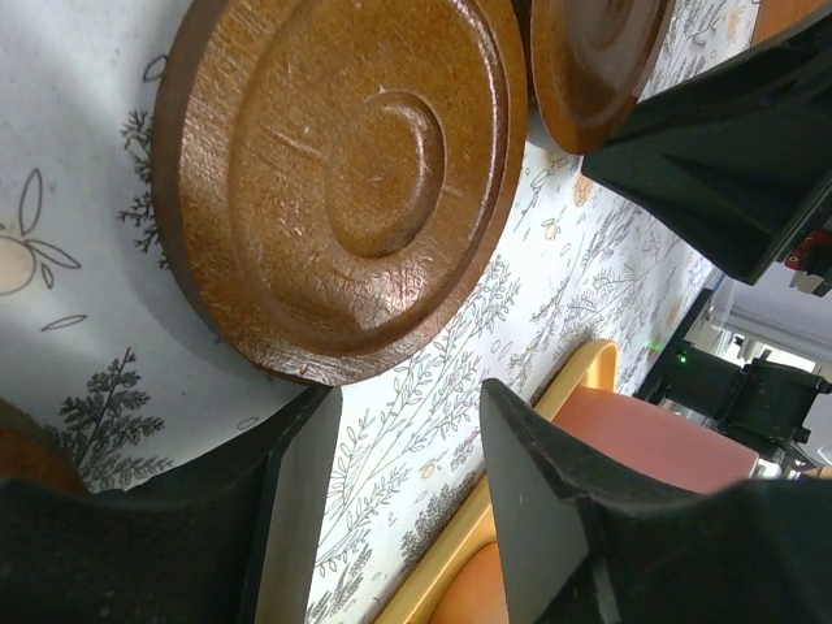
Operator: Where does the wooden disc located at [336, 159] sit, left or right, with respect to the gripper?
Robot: Confirmed: left.
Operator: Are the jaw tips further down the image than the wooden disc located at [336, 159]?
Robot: Yes.
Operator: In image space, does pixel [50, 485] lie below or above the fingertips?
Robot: Pixel [50, 485] appears below the fingertips in the image.
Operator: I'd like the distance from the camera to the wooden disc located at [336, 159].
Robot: It's roughly 11 centimetres from the lens.
